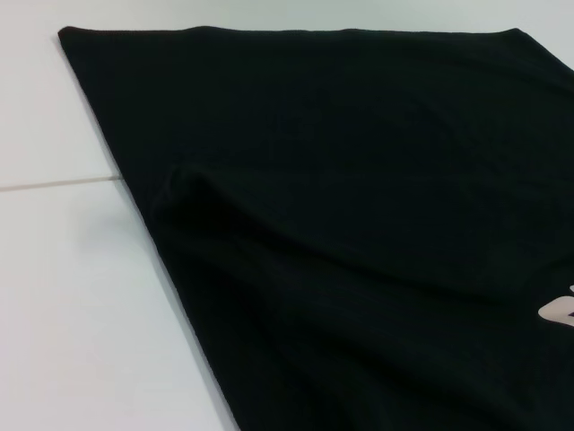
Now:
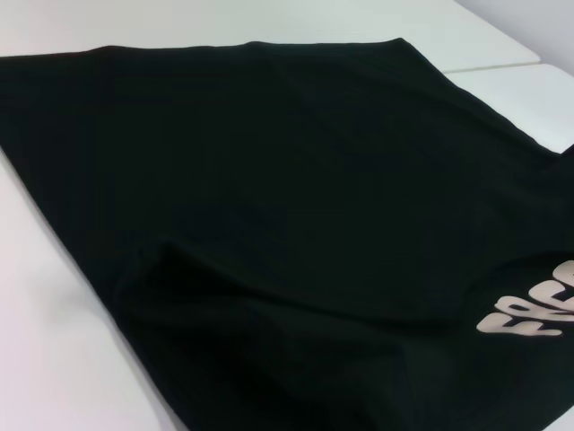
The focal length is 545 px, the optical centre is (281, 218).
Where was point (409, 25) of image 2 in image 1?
out of view
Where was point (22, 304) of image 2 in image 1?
[169, 411]
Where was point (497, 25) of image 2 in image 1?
out of view
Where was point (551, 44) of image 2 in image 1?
out of view
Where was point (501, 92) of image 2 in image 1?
out of view
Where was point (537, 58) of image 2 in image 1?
out of view
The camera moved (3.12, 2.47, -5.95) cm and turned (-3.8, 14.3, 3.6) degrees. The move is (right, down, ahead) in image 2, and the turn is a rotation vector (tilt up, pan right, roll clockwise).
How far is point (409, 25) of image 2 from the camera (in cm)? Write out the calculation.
In image 1: out of view, so can't triangulate
Depth by eye ~ 78.5 cm
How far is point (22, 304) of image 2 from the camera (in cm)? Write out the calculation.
In image 1: (169, 411)
Lens distortion: small
Corrected for the turn = (169, 411) rotated by (3.8, -14.3, -3.6) degrees = (33, 397)
Disparity in y = 397 - 304 = 93 px
Pixels from centre = 397 - 218 = 179 px
Depth = (focal length * move down - pixels from centre * move ahead) / disparity = (545 * 2.47 - 179 * (-5.95)) / 93 = (1346.15 - (-1065.05)) / 93 = 2411.2 / 93 = 25.9 cm
